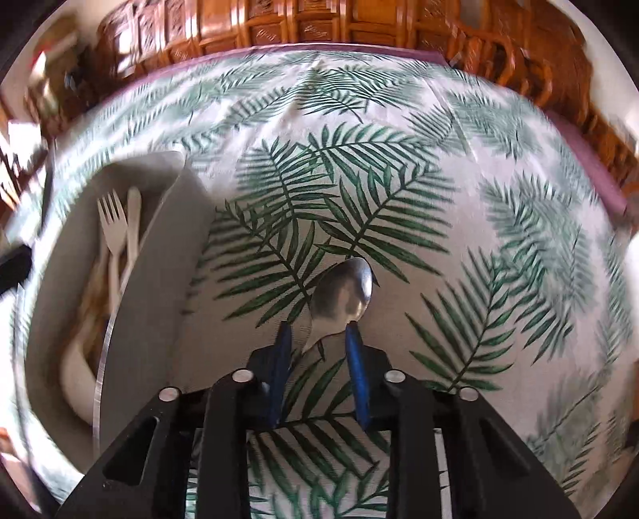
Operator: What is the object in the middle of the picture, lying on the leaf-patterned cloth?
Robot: a metal spoon
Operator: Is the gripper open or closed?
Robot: open
Operator: I wonder if the spot at pixel (507,258) is further away from the camera than the spot at pixel (420,179). Answer yes or no.
Robot: no
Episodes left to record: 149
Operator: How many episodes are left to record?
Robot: 149 episodes
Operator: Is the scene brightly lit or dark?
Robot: brightly lit
Operator: nearer the camera? the spot at pixel (341,206) or the tray located at (160,272)
Robot: tray located at (160,272)
